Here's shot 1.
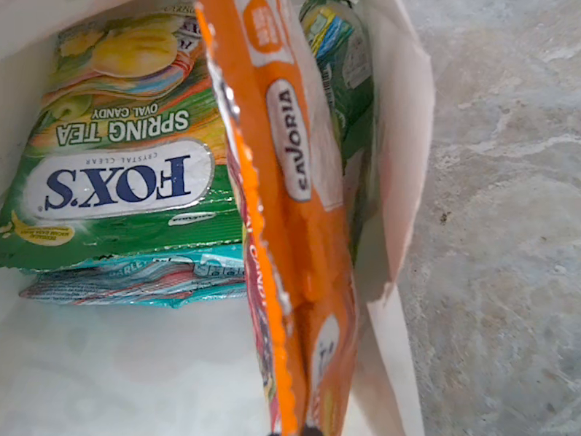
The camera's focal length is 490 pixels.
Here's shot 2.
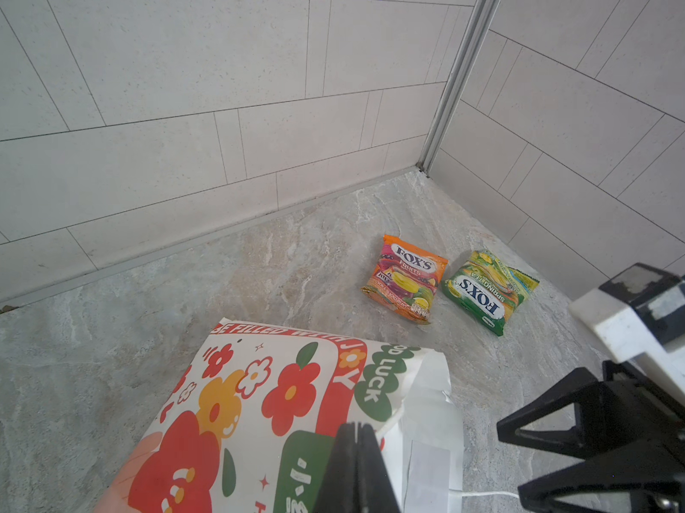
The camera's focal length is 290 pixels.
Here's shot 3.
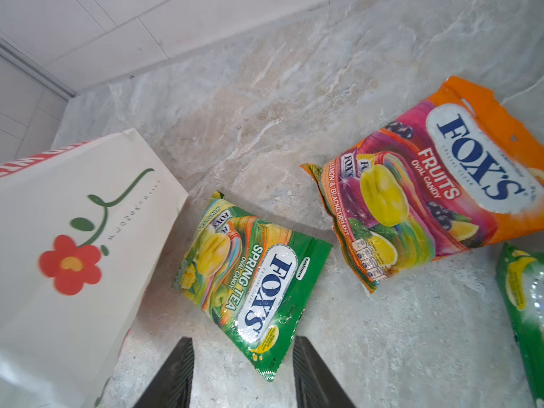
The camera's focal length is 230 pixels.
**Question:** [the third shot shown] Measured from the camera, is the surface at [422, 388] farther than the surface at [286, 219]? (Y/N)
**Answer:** N.

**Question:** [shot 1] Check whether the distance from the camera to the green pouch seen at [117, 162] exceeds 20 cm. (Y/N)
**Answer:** Y.

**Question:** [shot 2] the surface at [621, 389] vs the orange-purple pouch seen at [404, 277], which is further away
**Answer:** The orange-purple pouch seen at [404, 277].

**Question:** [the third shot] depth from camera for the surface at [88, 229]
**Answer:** Roughly 16.5 cm.

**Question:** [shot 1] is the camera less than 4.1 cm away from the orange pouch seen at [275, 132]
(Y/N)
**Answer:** N.

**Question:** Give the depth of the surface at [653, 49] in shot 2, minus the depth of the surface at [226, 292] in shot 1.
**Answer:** 18.0 cm.

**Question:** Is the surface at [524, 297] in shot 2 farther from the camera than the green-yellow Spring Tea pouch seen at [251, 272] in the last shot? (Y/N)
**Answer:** Y.

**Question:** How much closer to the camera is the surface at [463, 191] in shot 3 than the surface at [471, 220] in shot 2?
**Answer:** 49.7 cm.

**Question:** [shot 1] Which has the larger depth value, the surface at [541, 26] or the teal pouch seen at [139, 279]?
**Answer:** The surface at [541, 26].

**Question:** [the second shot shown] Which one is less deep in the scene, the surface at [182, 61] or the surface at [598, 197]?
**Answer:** The surface at [182, 61].

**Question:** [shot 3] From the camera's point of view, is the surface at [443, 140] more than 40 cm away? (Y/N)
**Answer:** N.

